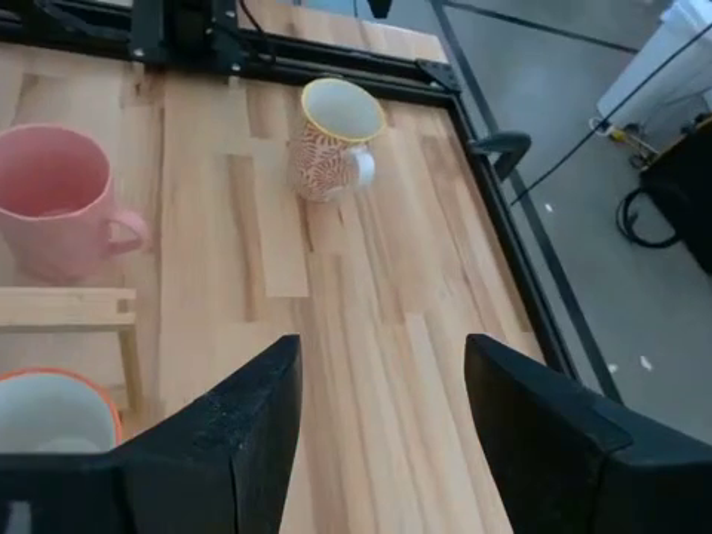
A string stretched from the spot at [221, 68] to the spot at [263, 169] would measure 14.4 centimetres.
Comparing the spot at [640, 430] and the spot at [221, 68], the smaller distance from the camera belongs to the spot at [640, 430].
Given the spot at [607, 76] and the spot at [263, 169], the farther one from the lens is the spot at [607, 76].
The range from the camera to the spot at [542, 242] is 195.4 centimetres.
